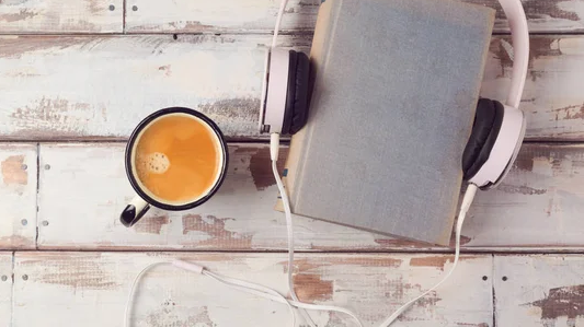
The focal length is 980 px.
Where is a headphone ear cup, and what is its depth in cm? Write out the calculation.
Position in the image: (482, 136)
Edge pixels: (467, 179), (494, 101)
Size in pixels = sqrt((494 - 467)^2 + (179 - 101)^2) = 83 px
Real size ≈ 6.7 cm
Distance = focal length * real size / size in pixels = 980 * 6.7 / 83 = 79.1 cm
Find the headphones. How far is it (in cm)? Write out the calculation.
Position in the image: (488, 116)
Edge pixels: (277, 18), (523, 81)
Size in pixels = sqrt((523 - 277)^2 + (81 - 18)^2) = 254 px
Real size ≈ 20.3 cm
Distance = focal length * real size / size in pixels = 980 * 20.3 / 254 = 78.3 cm
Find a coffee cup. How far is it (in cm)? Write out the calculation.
Position in the image: (173, 162)
Edge pixels: (123, 223), (208, 118)
Size in pixels = sqrt((208 - 123)^2 + (223 - 118)^2) = 135 px
Real size ≈ 11.1 cm
Distance = focal length * real size / size in pixels = 980 * 11.1 / 135 = 80.6 cm
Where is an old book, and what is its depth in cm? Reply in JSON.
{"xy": [388, 109], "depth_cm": 80.1}
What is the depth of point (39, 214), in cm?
85.0
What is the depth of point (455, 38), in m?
0.802
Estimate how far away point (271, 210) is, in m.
0.848
